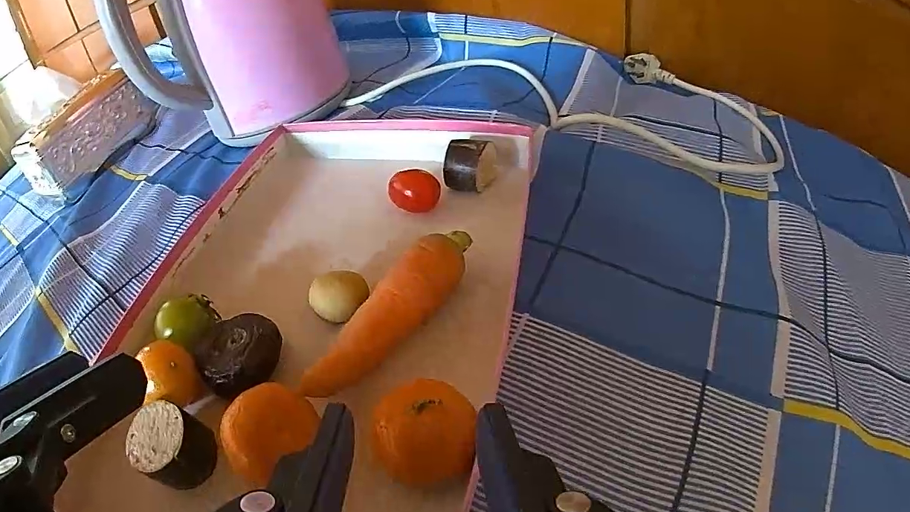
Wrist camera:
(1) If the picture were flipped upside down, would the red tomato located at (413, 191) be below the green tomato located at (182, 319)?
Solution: Yes
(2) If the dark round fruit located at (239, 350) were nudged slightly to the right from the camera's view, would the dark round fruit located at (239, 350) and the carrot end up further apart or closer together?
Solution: Closer together
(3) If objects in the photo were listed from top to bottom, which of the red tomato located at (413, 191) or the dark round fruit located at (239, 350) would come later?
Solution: The dark round fruit
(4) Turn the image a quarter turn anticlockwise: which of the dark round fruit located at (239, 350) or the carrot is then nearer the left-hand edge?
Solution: The carrot
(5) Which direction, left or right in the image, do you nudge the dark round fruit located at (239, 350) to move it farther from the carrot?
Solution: Left
